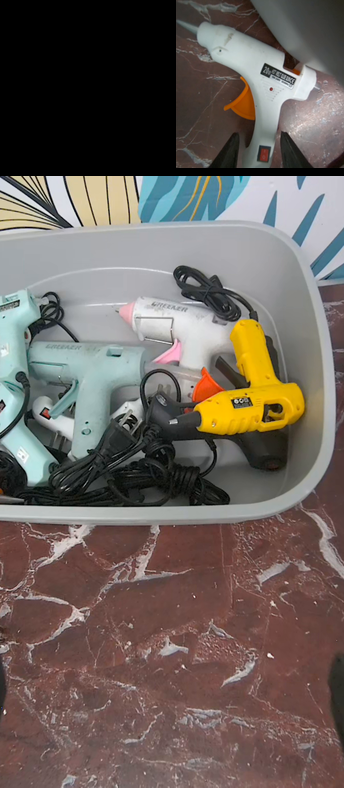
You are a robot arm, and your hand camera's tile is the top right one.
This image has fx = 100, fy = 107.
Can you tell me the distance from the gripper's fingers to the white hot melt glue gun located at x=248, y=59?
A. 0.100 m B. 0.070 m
B
